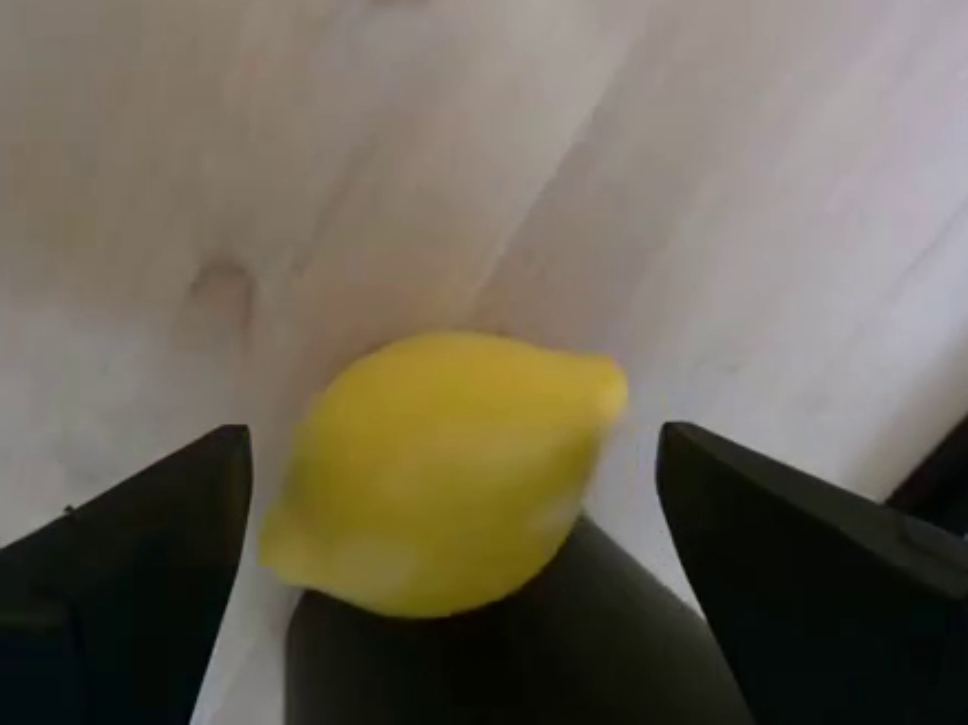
**I'd like to know the width of the yellow lemon. Report lengths in mm. Reply in plain English.**
A grasp on the yellow lemon requires a jaw opening of about 45mm.

